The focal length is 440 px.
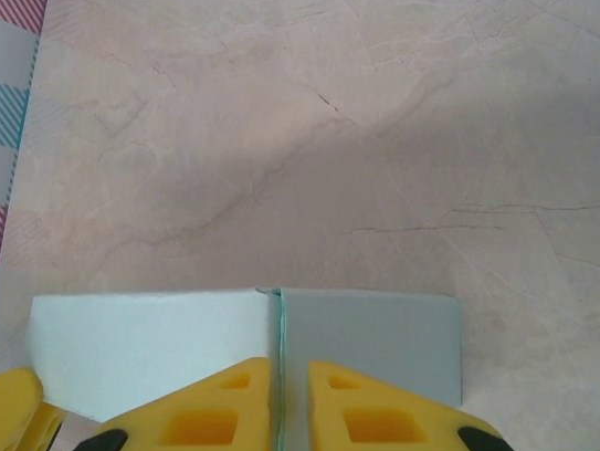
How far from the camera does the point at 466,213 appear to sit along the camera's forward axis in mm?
173

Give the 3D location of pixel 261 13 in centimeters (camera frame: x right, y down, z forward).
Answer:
(-2.5, -13.4, 27.1)

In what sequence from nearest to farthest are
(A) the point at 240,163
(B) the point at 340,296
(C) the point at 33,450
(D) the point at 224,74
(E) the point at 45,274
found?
(B) the point at 340,296 < (C) the point at 33,450 < (A) the point at 240,163 < (D) the point at 224,74 < (E) the point at 45,274

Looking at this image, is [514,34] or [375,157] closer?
[514,34]

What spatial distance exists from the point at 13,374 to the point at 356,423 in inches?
6.40

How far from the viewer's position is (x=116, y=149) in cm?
37.7

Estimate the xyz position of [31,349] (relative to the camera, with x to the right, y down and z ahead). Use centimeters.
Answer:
(-11.6, 5.4, 18.2)

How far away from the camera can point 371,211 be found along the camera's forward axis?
202 millimetres

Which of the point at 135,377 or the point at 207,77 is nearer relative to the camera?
the point at 135,377

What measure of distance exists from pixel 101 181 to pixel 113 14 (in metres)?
0.172

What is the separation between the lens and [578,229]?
0.488ft

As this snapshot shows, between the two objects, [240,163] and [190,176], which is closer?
[240,163]

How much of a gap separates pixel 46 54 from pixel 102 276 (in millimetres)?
353

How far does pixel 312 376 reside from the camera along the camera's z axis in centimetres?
8.1

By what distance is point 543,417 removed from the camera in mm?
148

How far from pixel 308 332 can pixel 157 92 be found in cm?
29.9

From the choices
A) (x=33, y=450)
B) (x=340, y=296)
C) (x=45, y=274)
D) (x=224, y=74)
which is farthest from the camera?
(x=45, y=274)

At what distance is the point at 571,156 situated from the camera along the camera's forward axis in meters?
0.152

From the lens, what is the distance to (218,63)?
0.294m

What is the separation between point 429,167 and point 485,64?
4.6cm

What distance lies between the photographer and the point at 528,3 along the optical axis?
0.549 feet

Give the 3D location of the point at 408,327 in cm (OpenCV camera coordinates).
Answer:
(3.3, 3.2, 13.6)

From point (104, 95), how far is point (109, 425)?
0.408m
